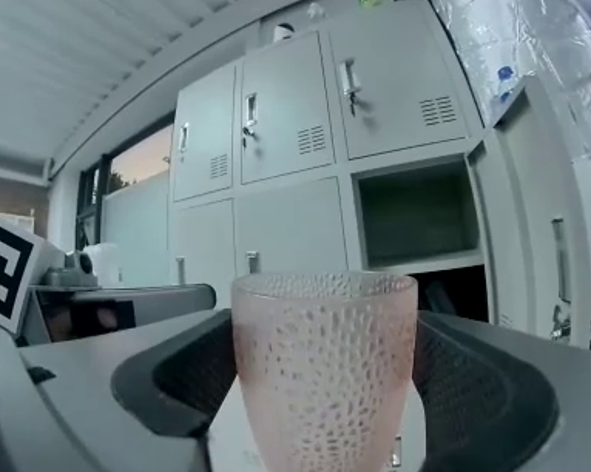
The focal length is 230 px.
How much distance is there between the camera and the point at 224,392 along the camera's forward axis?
0.082 metres

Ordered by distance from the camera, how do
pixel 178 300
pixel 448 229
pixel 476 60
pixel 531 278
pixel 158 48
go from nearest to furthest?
pixel 178 300 → pixel 531 278 → pixel 476 60 → pixel 448 229 → pixel 158 48

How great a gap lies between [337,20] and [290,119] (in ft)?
1.106

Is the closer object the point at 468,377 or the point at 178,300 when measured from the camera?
the point at 468,377

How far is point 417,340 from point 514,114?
30.6cm

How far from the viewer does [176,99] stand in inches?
71.34

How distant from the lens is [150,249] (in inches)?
79.32

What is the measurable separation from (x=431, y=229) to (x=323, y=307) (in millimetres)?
827

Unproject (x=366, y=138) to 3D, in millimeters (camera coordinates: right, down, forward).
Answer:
(151, -209, 456)

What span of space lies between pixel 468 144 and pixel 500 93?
129mm

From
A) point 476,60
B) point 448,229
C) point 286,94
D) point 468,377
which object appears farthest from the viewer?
point 448,229

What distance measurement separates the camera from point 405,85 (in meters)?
0.413

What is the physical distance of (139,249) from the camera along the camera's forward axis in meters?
2.113

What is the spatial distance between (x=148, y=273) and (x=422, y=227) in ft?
7.329

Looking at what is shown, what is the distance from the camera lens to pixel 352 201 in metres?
0.471

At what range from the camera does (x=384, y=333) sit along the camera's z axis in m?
0.069

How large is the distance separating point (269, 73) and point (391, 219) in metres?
0.644

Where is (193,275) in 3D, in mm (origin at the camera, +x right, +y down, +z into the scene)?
(-299, 120, 675)

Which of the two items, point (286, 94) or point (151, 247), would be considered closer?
point (286, 94)

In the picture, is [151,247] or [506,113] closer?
[506,113]

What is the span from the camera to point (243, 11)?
114.0 centimetres

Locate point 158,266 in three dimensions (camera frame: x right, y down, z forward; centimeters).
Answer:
(-120.3, 28.7, 194.7)

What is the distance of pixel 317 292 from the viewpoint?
0.349 feet
